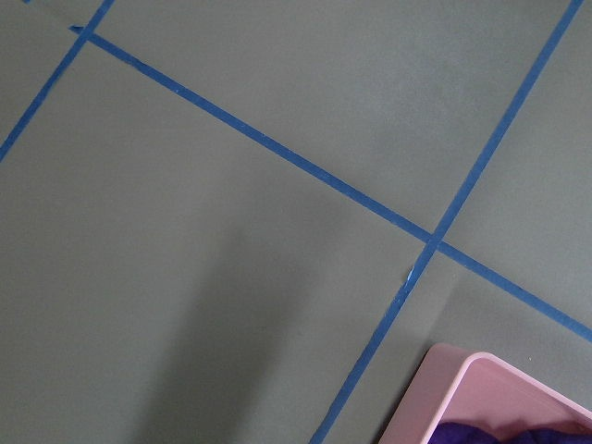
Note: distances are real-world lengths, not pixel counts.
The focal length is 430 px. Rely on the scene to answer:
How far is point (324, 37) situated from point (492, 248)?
10.28 inches

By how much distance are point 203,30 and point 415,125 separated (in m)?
0.231

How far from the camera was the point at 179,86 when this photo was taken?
0.423 m

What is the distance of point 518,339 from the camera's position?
0.389m

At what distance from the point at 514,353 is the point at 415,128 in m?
0.228

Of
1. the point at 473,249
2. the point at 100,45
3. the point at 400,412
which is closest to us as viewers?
the point at 400,412

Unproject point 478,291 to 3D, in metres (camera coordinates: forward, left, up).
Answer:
(0.395, -0.167, -0.066)

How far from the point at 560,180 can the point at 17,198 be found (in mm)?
521

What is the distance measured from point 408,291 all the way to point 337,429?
140mm

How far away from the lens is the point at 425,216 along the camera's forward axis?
0.403 meters

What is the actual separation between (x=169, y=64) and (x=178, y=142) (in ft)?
0.267

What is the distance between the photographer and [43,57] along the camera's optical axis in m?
0.430

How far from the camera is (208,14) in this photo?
0.431 meters

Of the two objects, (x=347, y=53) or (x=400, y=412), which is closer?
(x=400, y=412)

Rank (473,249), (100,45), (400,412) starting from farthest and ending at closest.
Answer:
(100,45) > (473,249) > (400,412)

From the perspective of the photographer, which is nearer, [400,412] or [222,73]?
[400,412]

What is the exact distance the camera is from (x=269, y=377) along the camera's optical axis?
1.281 feet

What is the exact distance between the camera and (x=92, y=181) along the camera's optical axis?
0.414 metres

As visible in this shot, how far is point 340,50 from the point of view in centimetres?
42.4

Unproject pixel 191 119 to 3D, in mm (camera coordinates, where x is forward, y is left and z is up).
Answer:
(419, 104, 99)

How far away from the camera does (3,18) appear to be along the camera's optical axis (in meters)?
0.436

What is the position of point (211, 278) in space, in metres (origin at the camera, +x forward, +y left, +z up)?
(0.402, 0.081, -0.055)
